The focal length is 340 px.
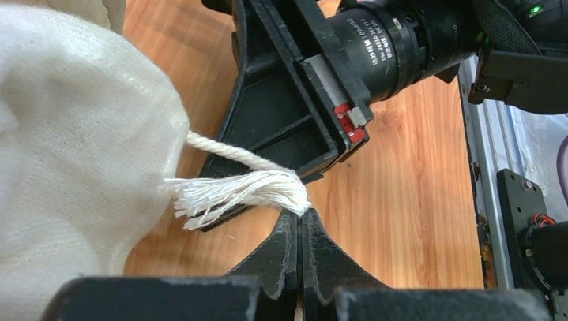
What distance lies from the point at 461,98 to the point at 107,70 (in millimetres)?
421

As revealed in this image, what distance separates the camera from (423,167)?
1.034ft

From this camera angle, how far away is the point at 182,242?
7.63 inches

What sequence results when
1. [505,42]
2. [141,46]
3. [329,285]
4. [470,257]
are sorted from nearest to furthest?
[329,285]
[505,42]
[141,46]
[470,257]

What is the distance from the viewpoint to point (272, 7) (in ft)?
0.577

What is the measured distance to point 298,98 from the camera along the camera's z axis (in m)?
0.171

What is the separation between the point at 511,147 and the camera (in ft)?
1.347

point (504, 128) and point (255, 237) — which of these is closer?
point (255, 237)

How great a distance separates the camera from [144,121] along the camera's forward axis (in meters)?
0.106

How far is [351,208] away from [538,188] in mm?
278

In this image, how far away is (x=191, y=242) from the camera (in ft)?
0.644

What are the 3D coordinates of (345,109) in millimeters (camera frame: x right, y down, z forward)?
(30, -25, 163)

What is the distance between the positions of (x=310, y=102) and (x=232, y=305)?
141 millimetres

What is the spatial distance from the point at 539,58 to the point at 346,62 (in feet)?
0.319

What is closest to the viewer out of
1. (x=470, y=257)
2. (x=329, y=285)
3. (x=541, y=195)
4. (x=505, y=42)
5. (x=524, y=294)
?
(x=524, y=294)

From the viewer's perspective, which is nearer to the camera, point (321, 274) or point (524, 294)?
point (524, 294)

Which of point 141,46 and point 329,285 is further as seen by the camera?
point 141,46

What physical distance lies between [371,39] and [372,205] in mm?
136

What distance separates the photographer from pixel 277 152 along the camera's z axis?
0.171m

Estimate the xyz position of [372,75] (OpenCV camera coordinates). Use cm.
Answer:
(4.7, -4.5, 18.1)

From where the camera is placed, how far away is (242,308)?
0.032m

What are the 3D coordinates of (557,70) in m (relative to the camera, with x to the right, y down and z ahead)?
(0.137, -0.045, 0.163)

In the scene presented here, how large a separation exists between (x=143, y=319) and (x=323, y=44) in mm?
154
